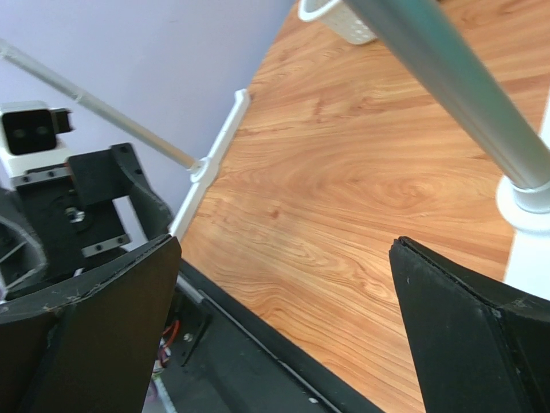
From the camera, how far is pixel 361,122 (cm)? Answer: 42.3 centimeters.
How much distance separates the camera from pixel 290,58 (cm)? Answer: 69.7 centimeters.
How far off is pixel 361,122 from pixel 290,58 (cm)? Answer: 33.7 centimeters.
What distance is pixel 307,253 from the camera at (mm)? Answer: 390 millimeters.
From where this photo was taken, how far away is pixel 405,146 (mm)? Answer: 351 millimeters.
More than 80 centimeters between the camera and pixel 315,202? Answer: Nope.
